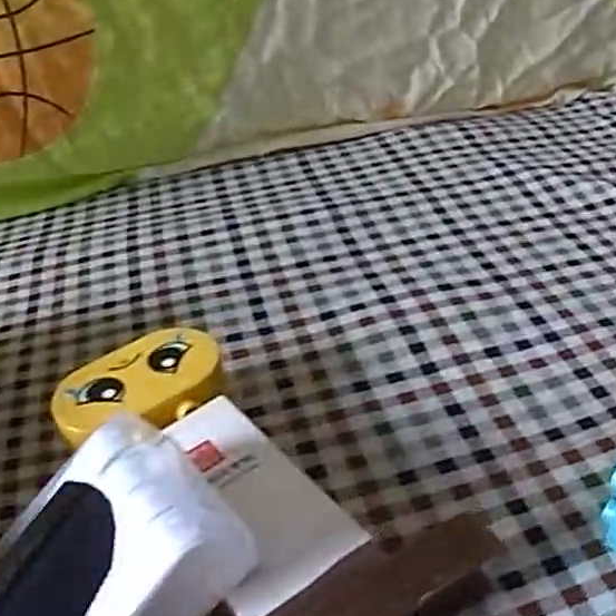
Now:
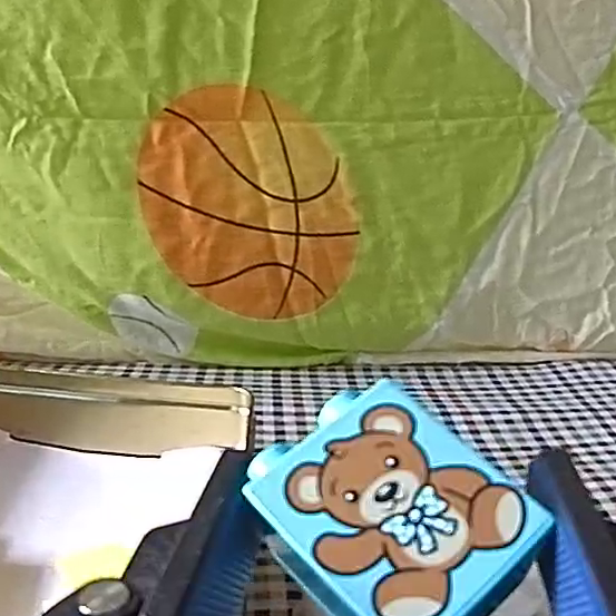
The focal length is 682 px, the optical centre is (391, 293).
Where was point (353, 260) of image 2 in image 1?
[94, 63]
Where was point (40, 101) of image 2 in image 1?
out of view
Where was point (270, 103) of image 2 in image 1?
out of view
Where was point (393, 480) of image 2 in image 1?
moved
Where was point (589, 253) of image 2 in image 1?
out of view
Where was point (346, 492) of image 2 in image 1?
moved
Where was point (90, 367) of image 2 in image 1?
out of view
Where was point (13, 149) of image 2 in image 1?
out of view
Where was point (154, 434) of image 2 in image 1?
out of view
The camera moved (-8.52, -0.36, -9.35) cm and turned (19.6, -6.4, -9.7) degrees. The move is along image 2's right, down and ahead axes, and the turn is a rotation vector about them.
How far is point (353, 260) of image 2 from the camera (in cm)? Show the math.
Match in image 1: (94, 63)
Lens distortion: too large to triangulate
Estimated depth ~ 47.9 cm
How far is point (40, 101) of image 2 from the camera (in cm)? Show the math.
Match in image 1: out of view, so can't triangulate
Estimated depth ~ 38.9 cm
